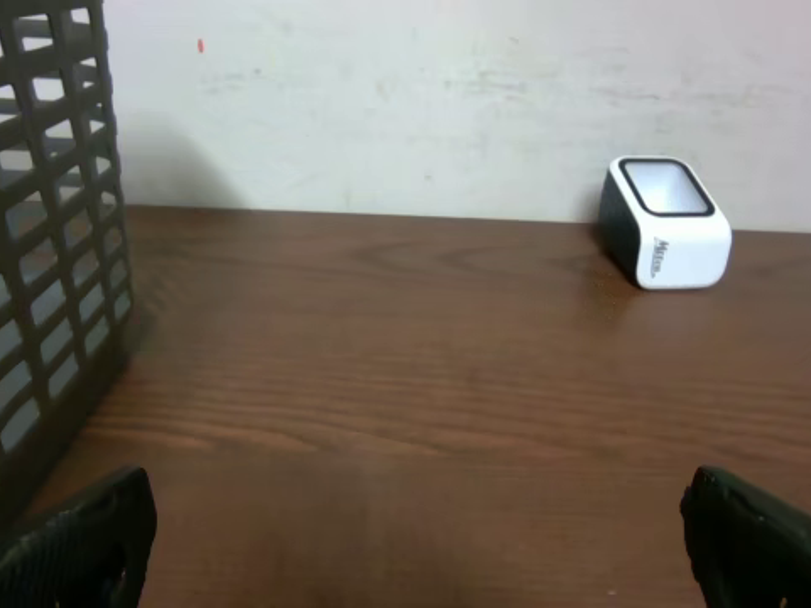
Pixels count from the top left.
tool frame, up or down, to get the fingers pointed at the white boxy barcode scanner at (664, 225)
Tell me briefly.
It's down.
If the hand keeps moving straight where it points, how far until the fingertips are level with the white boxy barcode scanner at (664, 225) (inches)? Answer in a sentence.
Measured along the approach axis, the fingertips are short of the white boxy barcode scanner at (664, 225) by 14.6 in.
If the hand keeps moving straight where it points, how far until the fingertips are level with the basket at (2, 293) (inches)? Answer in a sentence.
Measured along the approach axis, the fingertips are short of the basket at (2, 293) by 5.5 in.
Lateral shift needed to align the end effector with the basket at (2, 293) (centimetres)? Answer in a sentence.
The sideways correction needed to align the end effector with the basket at (2, 293) is 17.5 cm to the left.
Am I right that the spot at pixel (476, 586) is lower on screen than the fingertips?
Yes.
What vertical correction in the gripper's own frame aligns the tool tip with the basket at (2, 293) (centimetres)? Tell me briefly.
The gripper should go 2.5 cm down.
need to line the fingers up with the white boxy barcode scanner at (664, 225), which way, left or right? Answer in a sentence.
The white boxy barcode scanner at (664, 225) is positioned to the gripper's right.
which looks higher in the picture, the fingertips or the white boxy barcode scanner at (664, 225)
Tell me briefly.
The white boxy barcode scanner at (664, 225) is higher in the picture.
